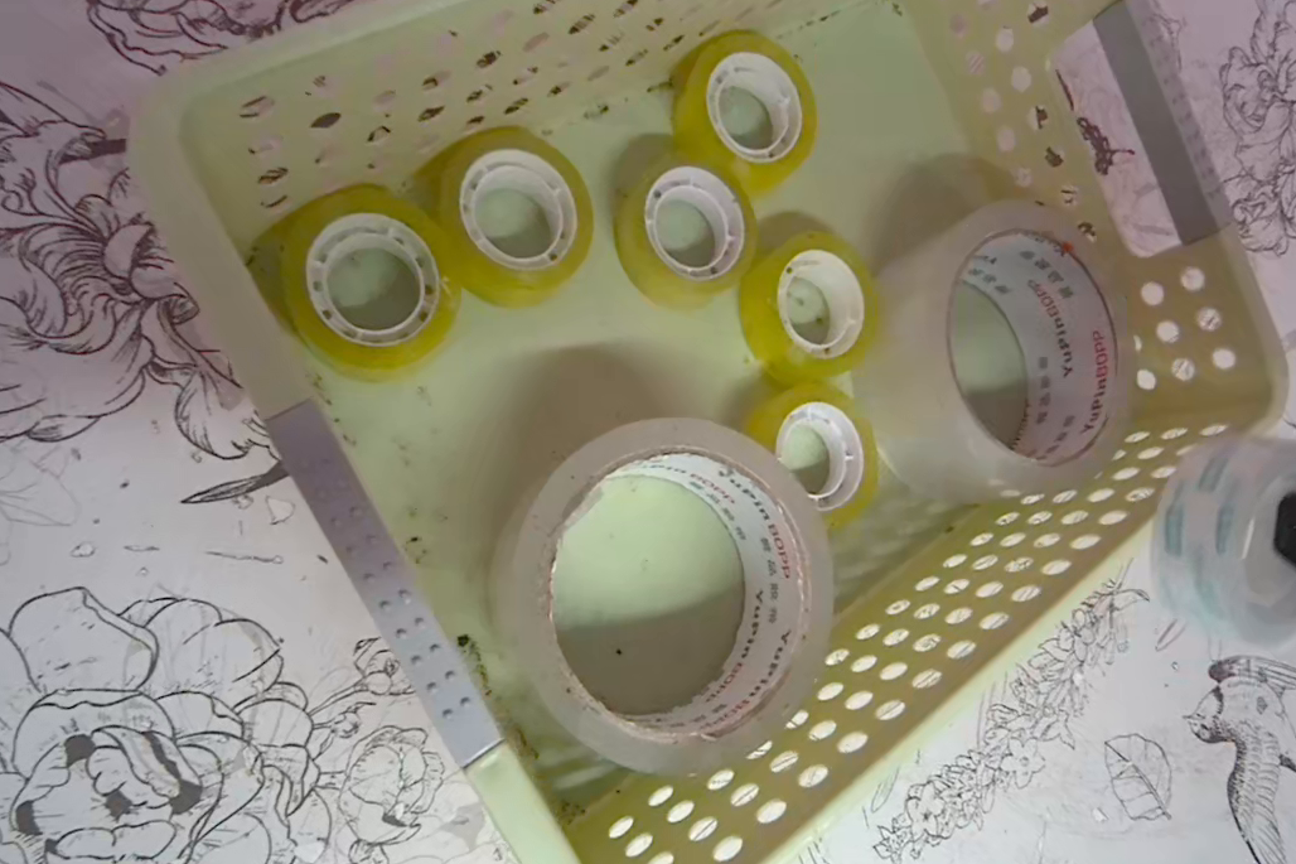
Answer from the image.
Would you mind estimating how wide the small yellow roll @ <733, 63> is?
52 millimetres
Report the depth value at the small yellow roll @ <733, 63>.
292 millimetres
